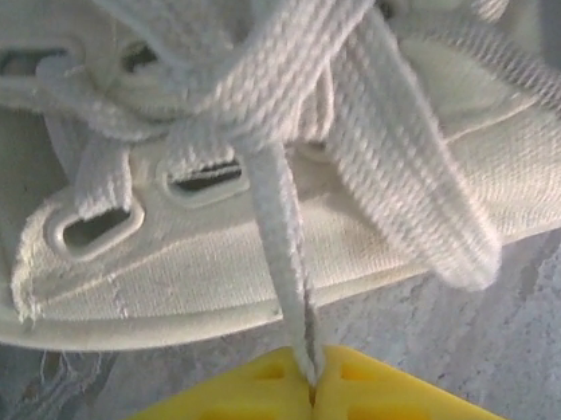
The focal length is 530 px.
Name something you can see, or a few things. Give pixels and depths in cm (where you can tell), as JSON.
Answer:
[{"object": "thin lace strand", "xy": [279, 212]}, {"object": "knot", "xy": [279, 59], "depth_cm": 6.9}]

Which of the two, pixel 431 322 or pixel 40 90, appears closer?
pixel 40 90

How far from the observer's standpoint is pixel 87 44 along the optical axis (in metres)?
0.107

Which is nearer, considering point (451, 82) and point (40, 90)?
point (451, 82)

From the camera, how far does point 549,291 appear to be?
0.511ft

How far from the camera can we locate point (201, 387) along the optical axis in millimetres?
78

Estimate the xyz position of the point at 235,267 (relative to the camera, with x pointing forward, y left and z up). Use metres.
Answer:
(0.116, 0.010, -0.012)

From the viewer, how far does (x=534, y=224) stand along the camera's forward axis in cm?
10.1

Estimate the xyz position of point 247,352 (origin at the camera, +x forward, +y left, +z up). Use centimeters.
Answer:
(16.3, 1.0, -4.3)

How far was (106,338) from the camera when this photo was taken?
0.127 metres

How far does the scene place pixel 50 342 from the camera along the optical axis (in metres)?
0.127

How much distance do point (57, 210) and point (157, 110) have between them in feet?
0.112

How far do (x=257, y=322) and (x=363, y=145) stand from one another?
6.2cm

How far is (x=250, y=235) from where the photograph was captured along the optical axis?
11.0 centimetres

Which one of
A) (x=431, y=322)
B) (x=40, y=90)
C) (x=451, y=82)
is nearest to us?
(x=451, y=82)

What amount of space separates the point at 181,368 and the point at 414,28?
12.6cm

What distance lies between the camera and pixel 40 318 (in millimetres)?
123
